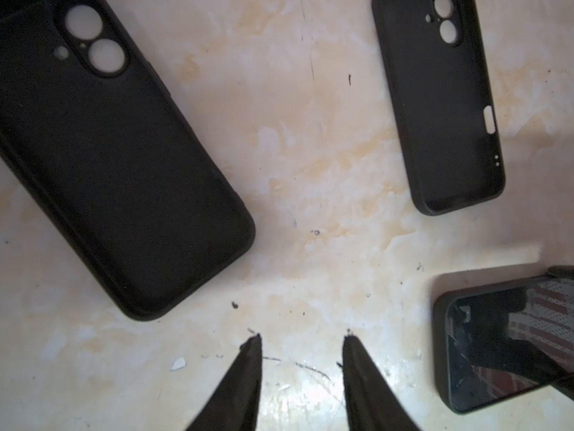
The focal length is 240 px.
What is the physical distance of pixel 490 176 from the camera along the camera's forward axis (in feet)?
0.558

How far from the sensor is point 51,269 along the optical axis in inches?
4.93

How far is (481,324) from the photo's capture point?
6.22 inches

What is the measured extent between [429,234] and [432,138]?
0.063 metres

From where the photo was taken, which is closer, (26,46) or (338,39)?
(26,46)

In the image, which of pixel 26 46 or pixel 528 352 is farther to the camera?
pixel 528 352

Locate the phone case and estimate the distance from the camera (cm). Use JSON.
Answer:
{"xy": [440, 355], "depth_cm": 15.6}

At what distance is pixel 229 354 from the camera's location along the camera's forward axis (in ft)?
0.455

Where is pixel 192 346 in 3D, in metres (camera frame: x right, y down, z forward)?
(-0.051, 0.066, 0.135)

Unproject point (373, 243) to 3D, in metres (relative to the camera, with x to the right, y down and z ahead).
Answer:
(0.057, 0.017, 0.156)

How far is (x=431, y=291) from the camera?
0.536 ft

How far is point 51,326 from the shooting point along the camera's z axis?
0.125m

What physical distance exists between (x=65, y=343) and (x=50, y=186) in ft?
0.233

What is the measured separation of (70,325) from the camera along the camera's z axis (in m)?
0.126

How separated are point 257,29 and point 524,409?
0.317 m

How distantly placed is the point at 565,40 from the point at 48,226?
1.274ft

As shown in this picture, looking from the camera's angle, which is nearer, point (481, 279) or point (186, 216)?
point (186, 216)

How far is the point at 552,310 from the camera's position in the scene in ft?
0.559
